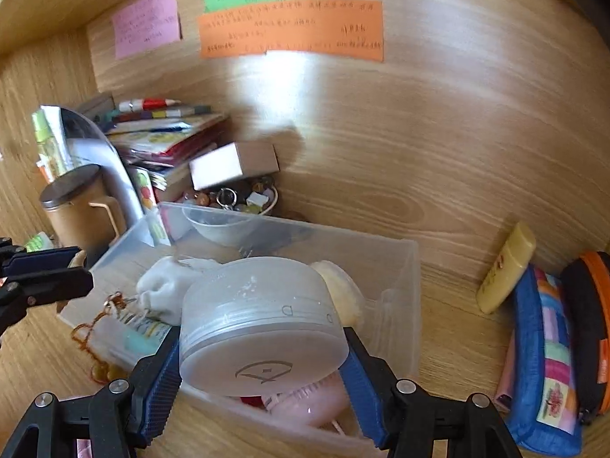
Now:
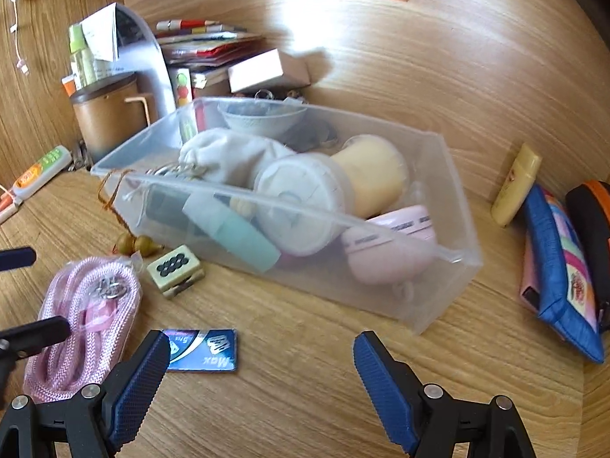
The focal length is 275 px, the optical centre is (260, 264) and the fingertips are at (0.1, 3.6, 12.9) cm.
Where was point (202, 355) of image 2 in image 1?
out of view
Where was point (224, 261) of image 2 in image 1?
[186, 399]
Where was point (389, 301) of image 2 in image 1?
[335, 439]
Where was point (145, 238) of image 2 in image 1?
[116, 368]
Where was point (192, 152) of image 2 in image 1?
[145, 295]
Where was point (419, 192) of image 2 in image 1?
[389, 304]
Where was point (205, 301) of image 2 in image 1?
[170, 433]
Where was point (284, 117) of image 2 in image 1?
[245, 224]
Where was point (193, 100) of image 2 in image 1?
[156, 203]
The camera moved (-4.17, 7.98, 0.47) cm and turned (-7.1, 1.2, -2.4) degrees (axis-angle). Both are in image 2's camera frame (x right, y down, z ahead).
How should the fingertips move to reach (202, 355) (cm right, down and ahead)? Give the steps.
Match in image 1: out of view, so can't triangulate
Depth ≈ 15.1 cm
Right of the camera ≈ -3.4 cm
Down from the camera ≈ 5.3 cm
Offset = (right, down, depth) − fingertips = (-3.4, 5.3, 15.1) − (0.1, 3.6, 12.9) = (-3.5, 1.7, 2.2) cm
Between the fingers? no
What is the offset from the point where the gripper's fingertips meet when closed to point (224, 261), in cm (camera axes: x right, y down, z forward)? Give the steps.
Match in image 1: (186, 399)
Lens distortion: too large to triangulate
Depth ≈ 19.6 cm
Right of the camera = (x − centre x) × depth ÷ focal length = (224 − 260) × 19.6 ÷ 275 = -2.6 cm
Down from the camera = (y − centre y) × depth ÷ focal length = (261 − 264) × 19.6 ÷ 275 = -0.2 cm
Offset = (right, down, depth) − fingertips = (-2.6, -0.2, 19.6) − (0.1, 3.6, 12.9) = (-2.7, -3.8, 6.7) cm
Between the fingers? no
